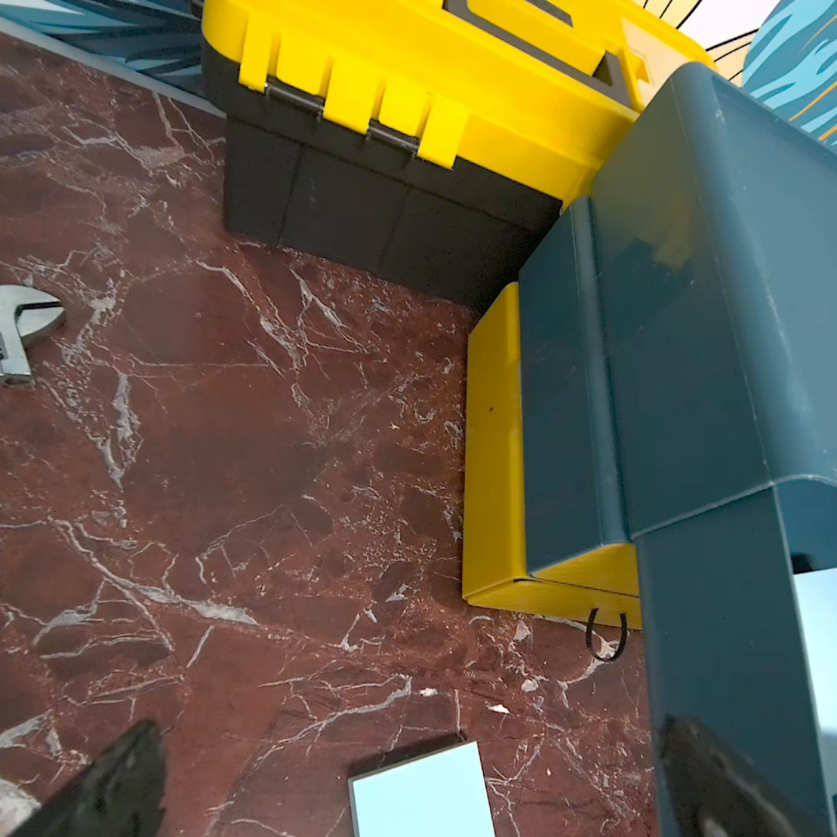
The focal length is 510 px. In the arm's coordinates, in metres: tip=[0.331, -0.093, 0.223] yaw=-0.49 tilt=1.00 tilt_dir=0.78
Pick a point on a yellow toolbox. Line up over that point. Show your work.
Yellow toolbox: pixel (583, 592)
Where the gripper would land: (244, 730)
Offset right in the image ≈ 0.169 m
Offset up in the image ≈ 0.065 m
Image right, in the arm's axes = (cos(yaw), sin(yaw)) = (cos(-0.49), sin(-0.49)) = (0.882, -0.471)
Image up, in the arm's axes = (-sin(yaw), cos(yaw)) = (0.471, 0.882)
Move = offset right × image right + offset up × image up = 0.169 × (0.882, -0.471) + 0.065 × (0.471, 0.882) = (0.180, -0.022) m
Target = tip + move = (0.331, -0.093) + (0.180, -0.022) = (0.511, -0.115) m
Length of the move = √(0.180² + (-0.022)²) = 0.181 m
Lined up before moving (within 0.02 m)? 0.181 ≥ 0.02, so no
